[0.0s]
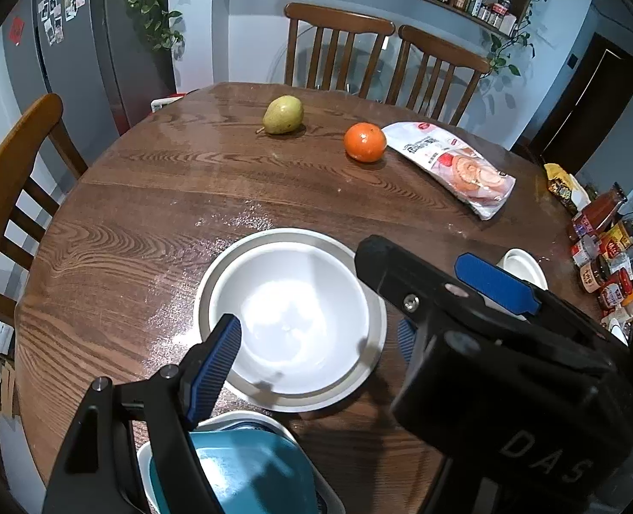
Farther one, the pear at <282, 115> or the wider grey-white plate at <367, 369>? The pear
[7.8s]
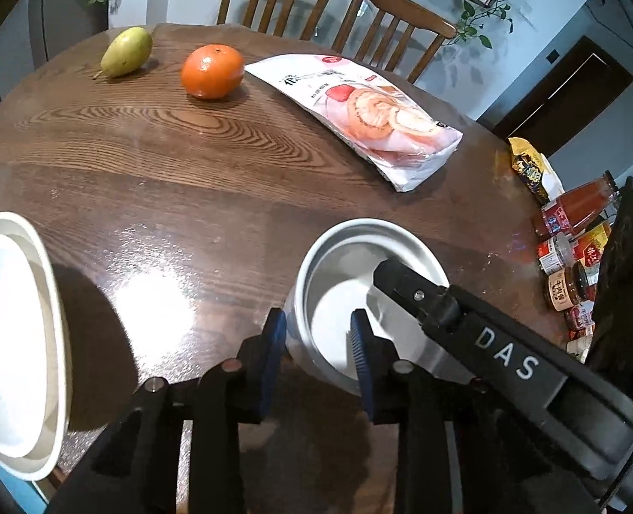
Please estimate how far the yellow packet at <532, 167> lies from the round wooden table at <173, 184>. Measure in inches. 22.6 inches
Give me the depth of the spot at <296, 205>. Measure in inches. 7.5 inches
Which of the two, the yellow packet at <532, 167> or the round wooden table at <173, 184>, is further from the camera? The yellow packet
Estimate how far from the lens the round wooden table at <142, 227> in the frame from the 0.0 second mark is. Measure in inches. 10.2 inches
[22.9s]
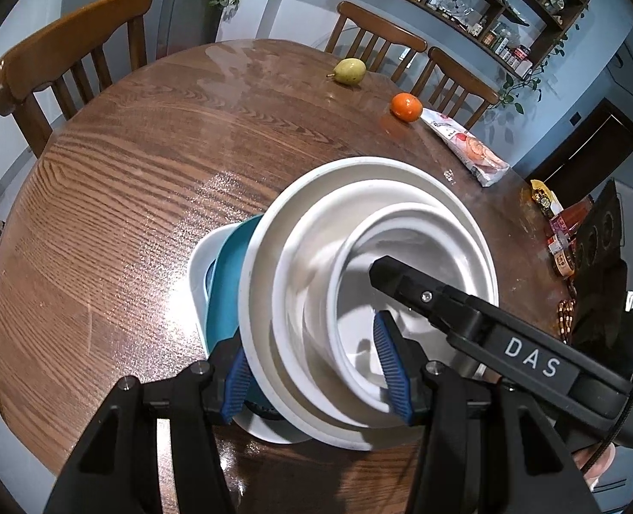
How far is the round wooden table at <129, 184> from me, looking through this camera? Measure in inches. 7.2 inches
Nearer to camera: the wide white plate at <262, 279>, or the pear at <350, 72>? The wide white plate
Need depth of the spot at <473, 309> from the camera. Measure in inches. 2.9 inches
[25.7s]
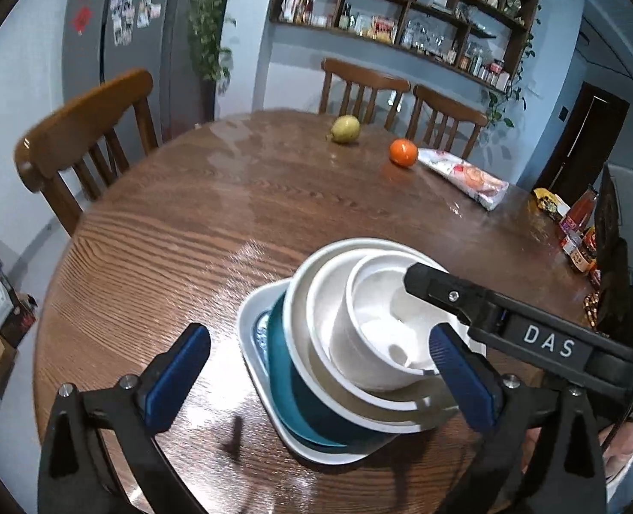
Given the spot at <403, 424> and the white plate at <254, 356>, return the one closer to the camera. The spot at <403, 424>
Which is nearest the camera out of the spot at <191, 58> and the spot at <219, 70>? The spot at <191, 58>
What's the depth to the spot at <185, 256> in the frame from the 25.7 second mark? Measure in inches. 9.4 inches
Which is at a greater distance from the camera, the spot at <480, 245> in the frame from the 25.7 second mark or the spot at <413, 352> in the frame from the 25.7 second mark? The spot at <480, 245> in the frame from the 25.7 second mark
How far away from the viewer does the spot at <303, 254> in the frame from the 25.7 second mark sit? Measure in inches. 10.7 inches
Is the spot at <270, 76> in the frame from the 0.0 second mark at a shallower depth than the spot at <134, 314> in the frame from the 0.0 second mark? No
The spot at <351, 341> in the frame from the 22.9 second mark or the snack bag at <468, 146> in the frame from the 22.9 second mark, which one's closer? The spot at <351, 341> in the frame from the 22.9 second mark
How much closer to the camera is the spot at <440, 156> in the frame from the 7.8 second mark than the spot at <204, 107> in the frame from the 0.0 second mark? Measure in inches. 7.8 inches
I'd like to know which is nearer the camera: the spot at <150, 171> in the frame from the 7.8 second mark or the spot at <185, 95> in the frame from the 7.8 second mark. The spot at <150, 171> in the frame from the 7.8 second mark
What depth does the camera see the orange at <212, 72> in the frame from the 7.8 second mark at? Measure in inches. 6.8 inches
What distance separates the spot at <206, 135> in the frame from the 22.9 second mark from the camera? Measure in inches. 9.5 inches
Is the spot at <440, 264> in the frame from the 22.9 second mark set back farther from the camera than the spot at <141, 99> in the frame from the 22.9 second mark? No
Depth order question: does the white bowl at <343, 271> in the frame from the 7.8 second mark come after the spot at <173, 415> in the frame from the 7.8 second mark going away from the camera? Yes
